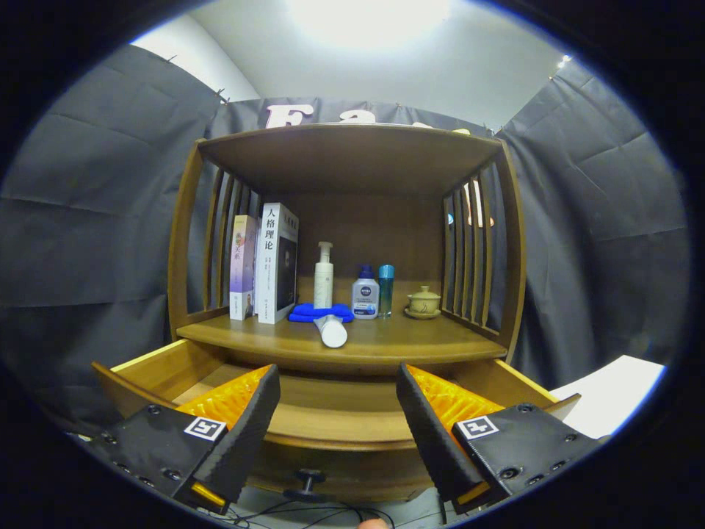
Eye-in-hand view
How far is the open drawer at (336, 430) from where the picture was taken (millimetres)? Roughly 246 millimetres.
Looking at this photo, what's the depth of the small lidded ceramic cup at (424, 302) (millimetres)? It's roughly 523 millimetres from the lens.
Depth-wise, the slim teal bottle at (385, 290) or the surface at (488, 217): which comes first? Going with the surface at (488, 217).
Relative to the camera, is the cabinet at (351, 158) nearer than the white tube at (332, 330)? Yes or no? no
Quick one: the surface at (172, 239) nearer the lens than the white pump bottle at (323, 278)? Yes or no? yes
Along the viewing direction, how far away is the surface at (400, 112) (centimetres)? 127.0 centimetres.
